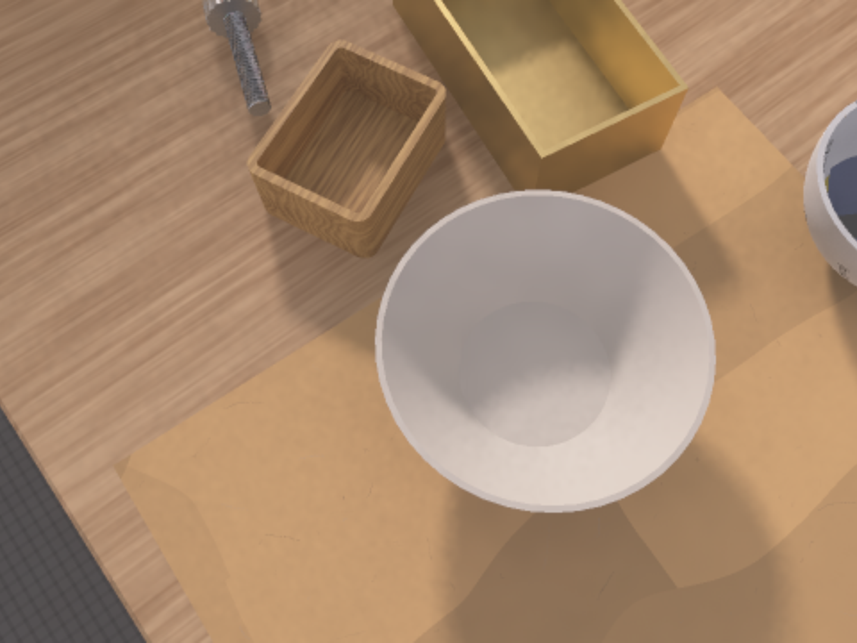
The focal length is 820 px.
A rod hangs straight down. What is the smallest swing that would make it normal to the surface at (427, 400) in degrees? 54
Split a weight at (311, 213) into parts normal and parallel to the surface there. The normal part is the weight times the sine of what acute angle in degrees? 0
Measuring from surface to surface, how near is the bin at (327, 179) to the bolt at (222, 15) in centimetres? 1.6
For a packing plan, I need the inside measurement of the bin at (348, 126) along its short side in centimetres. 4.6
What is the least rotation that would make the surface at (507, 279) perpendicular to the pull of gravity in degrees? 53
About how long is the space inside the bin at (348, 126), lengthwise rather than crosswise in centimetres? 6.4
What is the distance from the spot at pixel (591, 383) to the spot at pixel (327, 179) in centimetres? 13.9
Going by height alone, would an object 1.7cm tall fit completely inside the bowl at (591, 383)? yep
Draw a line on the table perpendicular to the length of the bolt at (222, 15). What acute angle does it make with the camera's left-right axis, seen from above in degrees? 15
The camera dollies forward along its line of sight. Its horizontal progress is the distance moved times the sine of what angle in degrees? 21
